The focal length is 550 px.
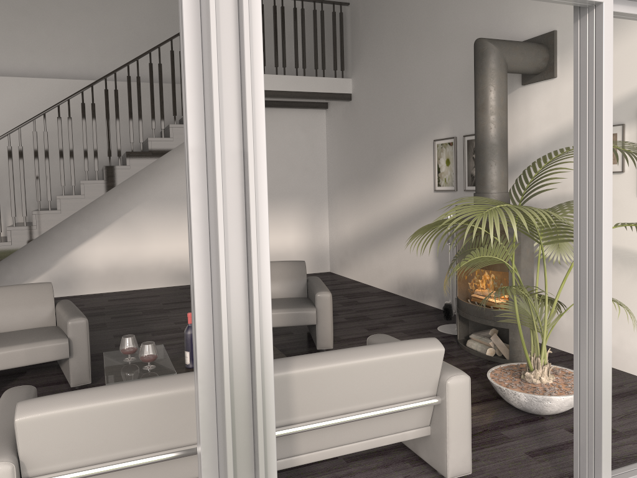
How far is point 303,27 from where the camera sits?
307 inches

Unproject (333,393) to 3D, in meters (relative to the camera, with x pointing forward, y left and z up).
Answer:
(2.43, -0.06, -0.77)

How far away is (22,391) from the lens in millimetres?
2547

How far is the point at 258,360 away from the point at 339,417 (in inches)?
36.6

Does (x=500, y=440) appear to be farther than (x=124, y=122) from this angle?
No

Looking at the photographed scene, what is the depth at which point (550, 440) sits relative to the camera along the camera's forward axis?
121 inches

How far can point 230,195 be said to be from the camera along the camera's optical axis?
1.68 metres

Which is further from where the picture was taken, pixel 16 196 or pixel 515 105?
pixel 16 196

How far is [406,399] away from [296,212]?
645 cm

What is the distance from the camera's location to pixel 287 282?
17.5ft

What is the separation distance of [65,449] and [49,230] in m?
6.24

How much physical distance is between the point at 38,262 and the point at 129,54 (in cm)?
356

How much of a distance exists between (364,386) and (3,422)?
1496mm

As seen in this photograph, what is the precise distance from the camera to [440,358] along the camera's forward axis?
2600 mm

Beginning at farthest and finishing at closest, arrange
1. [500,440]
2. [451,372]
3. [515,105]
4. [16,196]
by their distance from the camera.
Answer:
[16,196] → [515,105] → [500,440] → [451,372]

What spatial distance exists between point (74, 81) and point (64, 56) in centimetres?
115

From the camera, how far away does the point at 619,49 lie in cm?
403

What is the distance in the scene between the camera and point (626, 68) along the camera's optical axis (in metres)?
3.98

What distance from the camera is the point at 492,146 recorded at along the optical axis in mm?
4459

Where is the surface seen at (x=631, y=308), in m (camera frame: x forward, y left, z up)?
(4.04, -2.29, -0.67)

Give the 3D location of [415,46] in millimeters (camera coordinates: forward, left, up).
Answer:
(6502, -1148, 2012)

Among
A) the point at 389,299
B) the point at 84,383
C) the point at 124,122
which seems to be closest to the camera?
the point at 84,383

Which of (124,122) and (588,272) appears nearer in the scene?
(588,272)
